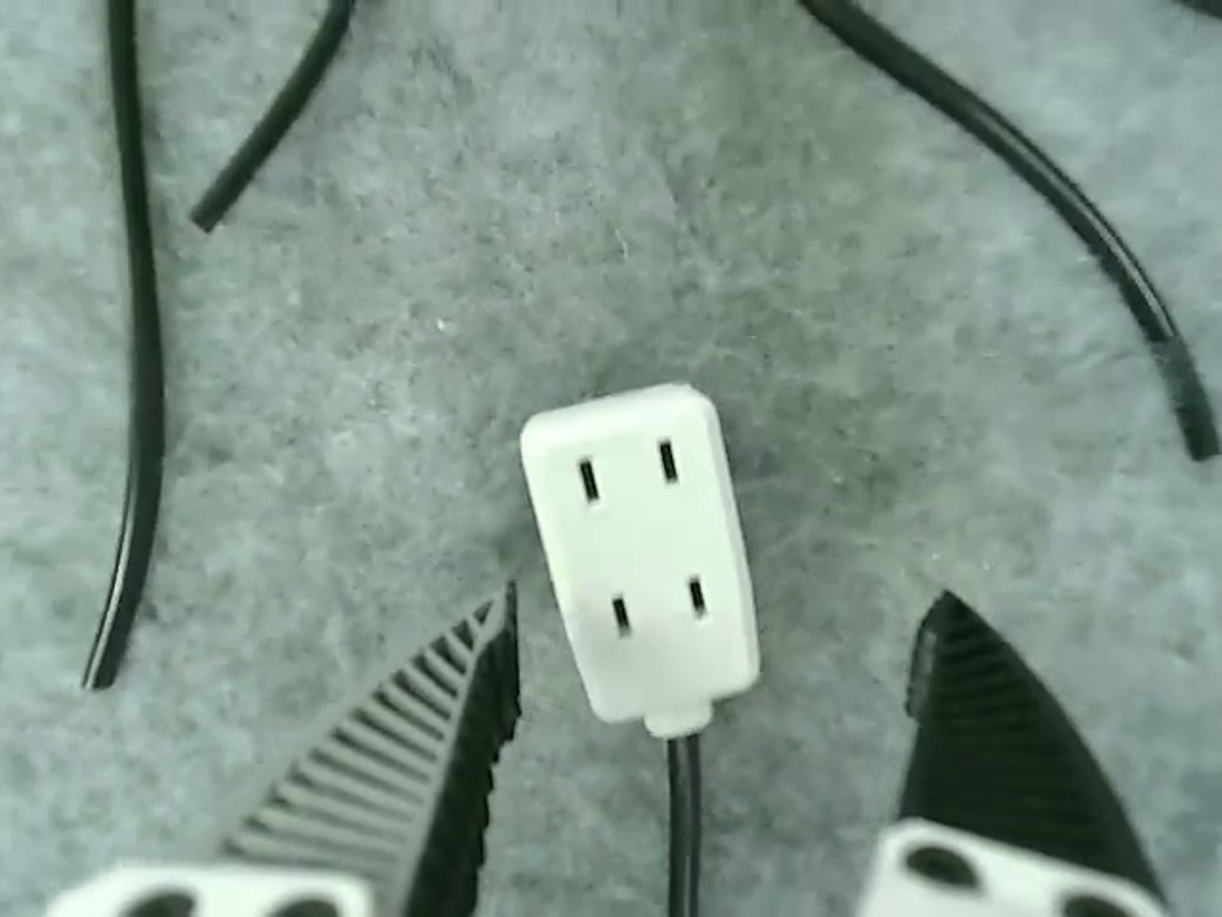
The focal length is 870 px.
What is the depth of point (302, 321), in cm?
13.1
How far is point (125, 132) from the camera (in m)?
0.124
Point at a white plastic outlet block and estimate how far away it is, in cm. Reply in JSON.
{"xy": [640, 545], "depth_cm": 12.1}
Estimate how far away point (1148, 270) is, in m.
0.139
